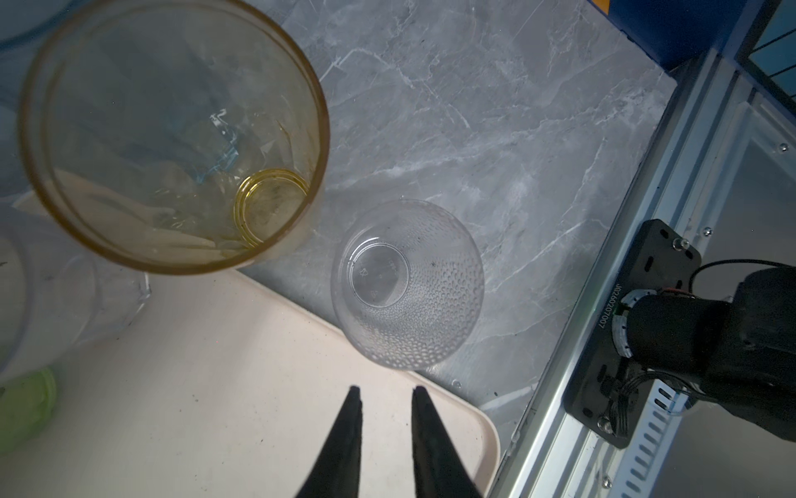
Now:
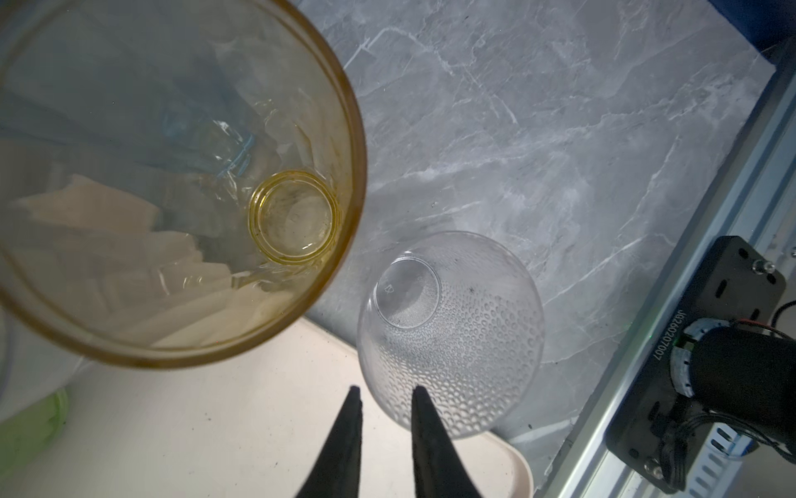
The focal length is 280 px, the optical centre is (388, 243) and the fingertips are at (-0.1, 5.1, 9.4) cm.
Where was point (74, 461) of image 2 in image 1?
[61, 447]
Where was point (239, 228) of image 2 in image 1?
[225, 217]
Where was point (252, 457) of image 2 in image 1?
[238, 436]
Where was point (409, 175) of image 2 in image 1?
[378, 172]
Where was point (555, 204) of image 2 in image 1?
[505, 195]
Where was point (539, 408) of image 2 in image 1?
[502, 377]
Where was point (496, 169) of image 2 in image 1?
[454, 167]
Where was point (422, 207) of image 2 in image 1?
[391, 200]
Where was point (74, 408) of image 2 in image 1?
[63, 395]
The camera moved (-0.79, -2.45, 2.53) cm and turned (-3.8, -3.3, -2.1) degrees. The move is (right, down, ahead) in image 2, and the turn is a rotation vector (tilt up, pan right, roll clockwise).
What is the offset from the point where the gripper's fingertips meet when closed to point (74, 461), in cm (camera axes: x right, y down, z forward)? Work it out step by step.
Match in image 1: (61, 447)
Lens distortion: small
Corrected for the turn = (61, 447) rotated by (3.8, 3.3, 2.1) degrees = (103, 398)
Parallax in y = 398 − 461 = -63 px
Pixels from centre = 398 − 243 = 155 px
Depth = (focal length × move down − pixels from centre × move ahead) / parallax = (280 × (-2.45) − 155 × 2.53) / (-63) = (-686 − 392.15) / (-63) = -1078.15 / (-63) = 17.1 cm
Right of the camera ≈ -19.2 cm
Down from the camera ≈ 12.5 cm
From the fingertips = (right, down, depth) − fingertips = (-19.2, 12.5, 17.1) − (-0.1, 5.1, 9.4) = (-19.1, 7.4, 7.7) cm
Would the fingertips close on that exact spot? no
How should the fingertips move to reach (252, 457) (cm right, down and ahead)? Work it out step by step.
Match in image 1: (238, 436)
Lens distortion: small
Corrected for the turn = (238, 436) rotated by (3.8, 3.3, 2.1) degrees = (258, 400)
Parallax in y = 400 − 457 = -57 px
Pixels from centre = 400 − 243 = 157 px
Depth = (focal length × move down − pixels from centre × move ahead) / parallax = (280 × (-2.45) − 157 × 2.53) / (-57) = (-686 − 397.21) / (-57) = -1083.21 / (-57) = 19.0 cm
Right of the camera ≈ -9.2 cm
Down from the camera ≈ 13.7 cm
From the fingertips = (right, down, depth) − fingertips = (-9.2, 13.7, 19.0) − (-0.1, 5.1, 9.4) = (-9.1, 8.6, 9.6) cm
Would the fingertips close on that exact spot? no
